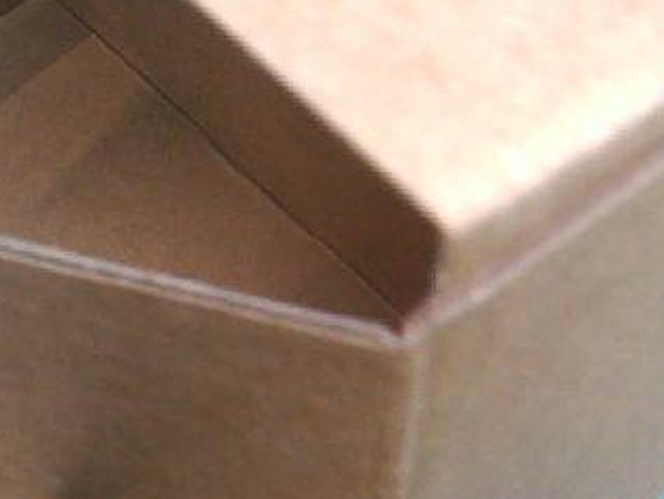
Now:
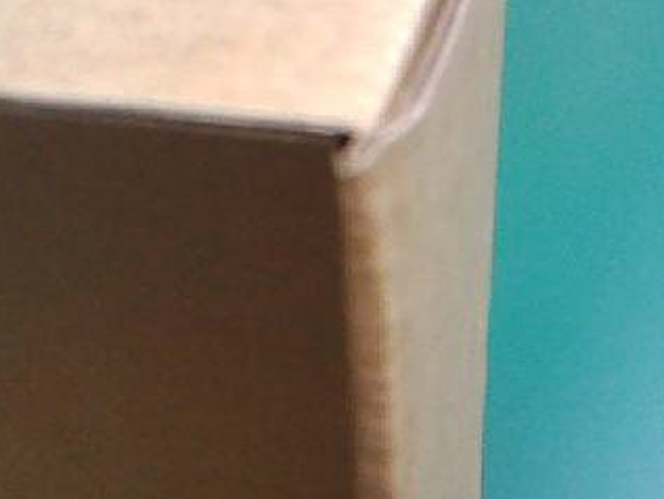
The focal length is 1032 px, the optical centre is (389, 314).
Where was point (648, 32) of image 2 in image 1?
out of view
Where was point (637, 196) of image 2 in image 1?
out of view
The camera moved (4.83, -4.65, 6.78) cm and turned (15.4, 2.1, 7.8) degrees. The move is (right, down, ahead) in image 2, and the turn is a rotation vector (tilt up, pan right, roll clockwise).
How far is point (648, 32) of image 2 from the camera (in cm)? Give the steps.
In image 1: out of view, so can't triangulate
Depth by eye ≈ 39.3 cm
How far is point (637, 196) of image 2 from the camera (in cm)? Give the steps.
In image 1: out of view, so can't triangulate
Depth by eye ≈ 33.8 cm
